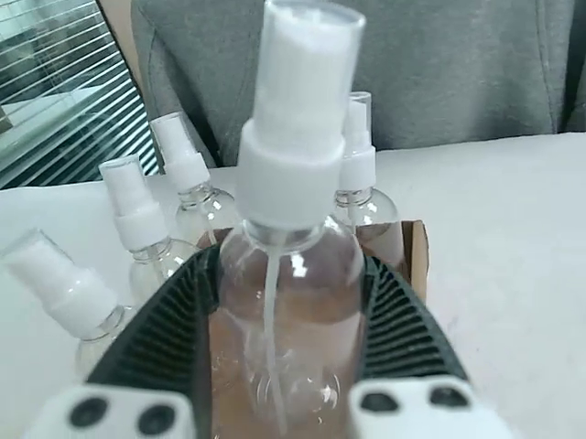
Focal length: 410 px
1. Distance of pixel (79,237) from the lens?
I'd estimate 50.5 cm.
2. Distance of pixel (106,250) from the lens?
I'd estimate 46.6 cm.
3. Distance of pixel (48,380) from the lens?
I'd estimate 31.6 cm.
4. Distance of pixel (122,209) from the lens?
I'd estimate 21.4 cm.
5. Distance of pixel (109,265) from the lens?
I'd estimate 43.8 cm.
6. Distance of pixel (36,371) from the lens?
I'd estimate 32.6 cm.
